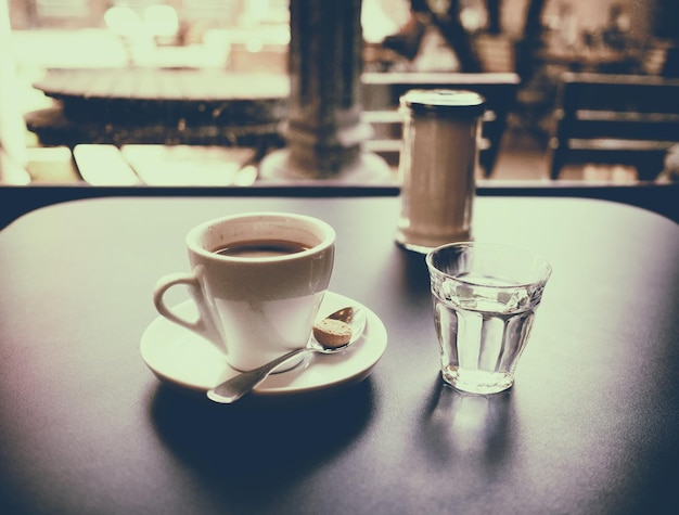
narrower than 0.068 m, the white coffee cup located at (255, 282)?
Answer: nope
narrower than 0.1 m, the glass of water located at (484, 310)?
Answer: yep
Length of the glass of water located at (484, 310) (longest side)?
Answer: 0.093 m
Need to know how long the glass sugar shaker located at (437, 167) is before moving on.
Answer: 0.134 m
